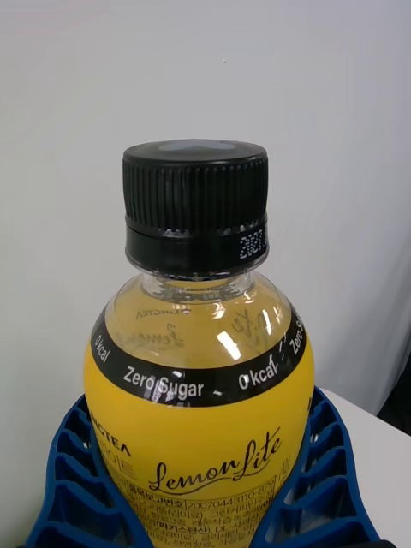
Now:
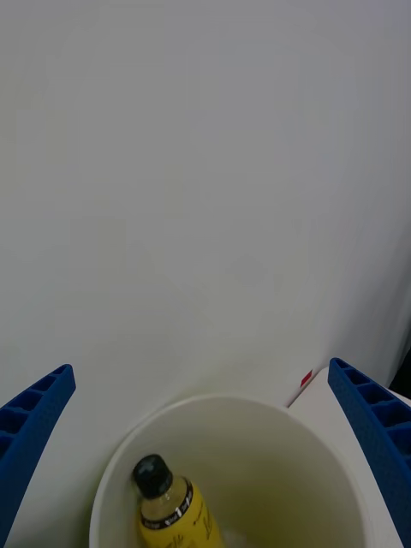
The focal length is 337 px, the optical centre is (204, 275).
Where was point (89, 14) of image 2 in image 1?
[38, 45]
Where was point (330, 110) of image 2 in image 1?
[312, 138]
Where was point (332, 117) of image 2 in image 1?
[315, 145]
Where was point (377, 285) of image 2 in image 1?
[365, 310]
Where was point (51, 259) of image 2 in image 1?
out of view
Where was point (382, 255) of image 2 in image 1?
[371, 280]
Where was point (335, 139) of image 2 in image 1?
[318, 166]
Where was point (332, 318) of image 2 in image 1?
[316, 343]
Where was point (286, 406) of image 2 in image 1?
hidden
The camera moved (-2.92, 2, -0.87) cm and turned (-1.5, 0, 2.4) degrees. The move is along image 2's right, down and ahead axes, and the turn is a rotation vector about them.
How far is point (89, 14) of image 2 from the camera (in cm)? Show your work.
Match in image 1: (38, 45)
Lens distortion: small
Corrected for the turn = (38, 45) rotated by (1.5, 0, -2.4) degrees = (25, 39)
Shift in x = 25 - 89 = -64 px
Pixels from centre = 25 - 204 = -179 px
Depth = (focal length × move right - pixels from centre × move ahead) / shift = (337 × (-2.92) - (-179) × (-0.87)) / (-64) = (-984.04 - 155.73) / (-64) = -1139.77 / (-64) = 17.8 cm
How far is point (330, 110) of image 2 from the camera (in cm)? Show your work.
Match in image 1: (312, 138)
Lens distortion: small
Corrected for the turn = (312, 138) rotated by (1.5, 0, -2.4) degrees = (307, 123)
Shift in x = 307 - 330 = -23 px
Pixels from centre = 307 - 204 = 103 px
Depth = (focal length × move right - pixels from centre × move ahead) / shift = (337 × (-2.92) - 103 × (-0.87)) / (-23) = (-984.04 - (-89.61)) / (-23) = -894.43 / (-23) = 38.9 cm
